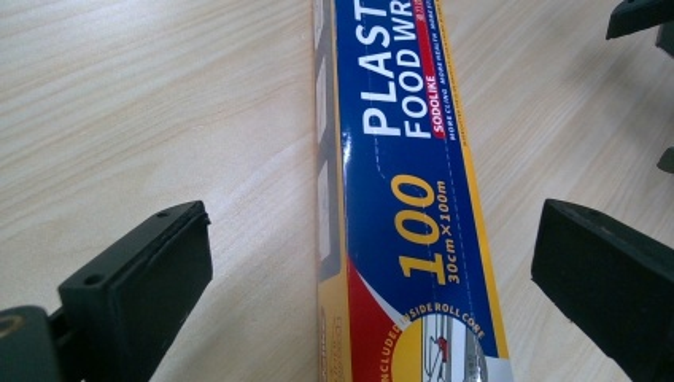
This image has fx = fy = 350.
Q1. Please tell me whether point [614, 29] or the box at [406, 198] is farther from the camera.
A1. point [614, 29]

